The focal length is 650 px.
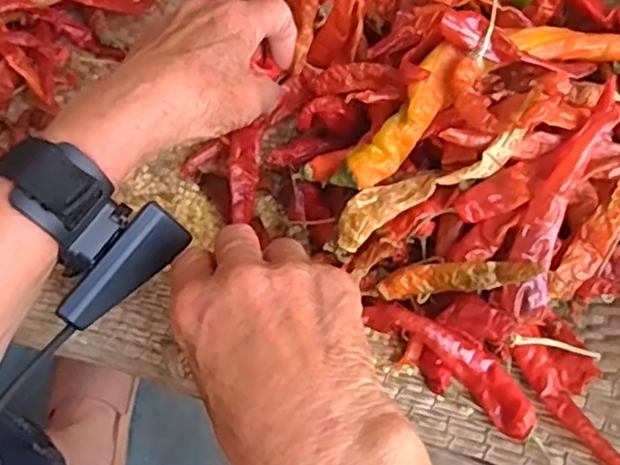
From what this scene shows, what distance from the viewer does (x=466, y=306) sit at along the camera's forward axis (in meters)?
0.321

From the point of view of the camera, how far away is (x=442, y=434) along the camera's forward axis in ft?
1.080

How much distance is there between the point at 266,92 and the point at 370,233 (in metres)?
0.102

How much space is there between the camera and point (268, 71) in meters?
0.400

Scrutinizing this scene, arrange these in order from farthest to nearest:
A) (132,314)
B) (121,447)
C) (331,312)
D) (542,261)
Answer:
1. (121,447)
2. (132,314)
3. (542,261)
4. (331,312)

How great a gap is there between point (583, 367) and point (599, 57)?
6.75 inches

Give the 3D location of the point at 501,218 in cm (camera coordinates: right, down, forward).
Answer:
(9.5, -0.7, 31.9)

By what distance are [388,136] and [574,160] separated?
0.292 ft

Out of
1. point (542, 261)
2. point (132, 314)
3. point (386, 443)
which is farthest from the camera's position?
point (132, 314)

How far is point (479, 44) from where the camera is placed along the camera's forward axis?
336mm

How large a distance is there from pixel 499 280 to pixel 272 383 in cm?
13.2

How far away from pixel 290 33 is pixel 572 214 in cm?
19.1

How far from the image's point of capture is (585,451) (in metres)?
0.316

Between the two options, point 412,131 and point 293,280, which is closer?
point 293,280

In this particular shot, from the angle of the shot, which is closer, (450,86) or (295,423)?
(295,423)

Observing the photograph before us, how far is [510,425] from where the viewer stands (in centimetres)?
32.0

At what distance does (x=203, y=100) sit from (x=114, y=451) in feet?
1.720

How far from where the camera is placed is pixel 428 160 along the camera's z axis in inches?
13.99

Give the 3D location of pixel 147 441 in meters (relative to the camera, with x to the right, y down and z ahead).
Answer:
(-0.181, 0.232, 0.734)

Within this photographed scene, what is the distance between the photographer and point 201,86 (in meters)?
0.316

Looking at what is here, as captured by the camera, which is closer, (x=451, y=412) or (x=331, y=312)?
(x=331, y=312)

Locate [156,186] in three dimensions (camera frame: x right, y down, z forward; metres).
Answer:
(-0.096, -0.029, 0.414)

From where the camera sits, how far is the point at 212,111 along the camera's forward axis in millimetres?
323
